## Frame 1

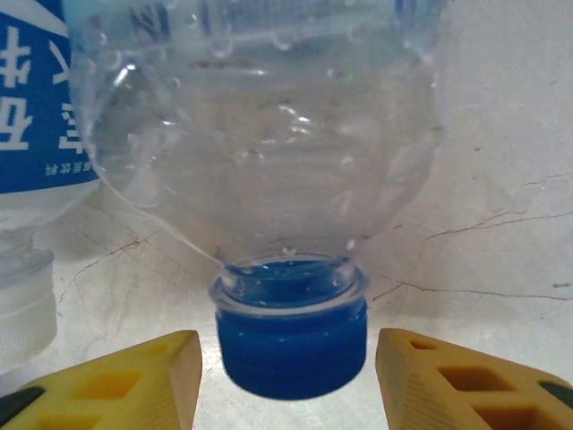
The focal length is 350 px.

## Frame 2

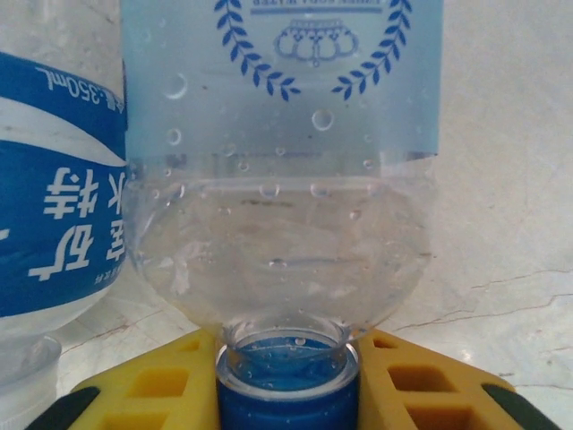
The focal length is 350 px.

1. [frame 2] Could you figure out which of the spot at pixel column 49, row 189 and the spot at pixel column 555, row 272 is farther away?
the spot at pixel column 555, row 272
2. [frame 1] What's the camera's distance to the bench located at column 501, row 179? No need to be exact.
9 cm
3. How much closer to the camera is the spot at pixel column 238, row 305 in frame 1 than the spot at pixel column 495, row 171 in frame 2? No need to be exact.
3 cm
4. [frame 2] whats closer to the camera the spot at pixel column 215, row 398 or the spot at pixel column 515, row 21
the spot at pixel column 215, row 398
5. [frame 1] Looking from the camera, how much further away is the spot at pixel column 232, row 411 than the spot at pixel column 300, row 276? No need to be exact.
4 cm
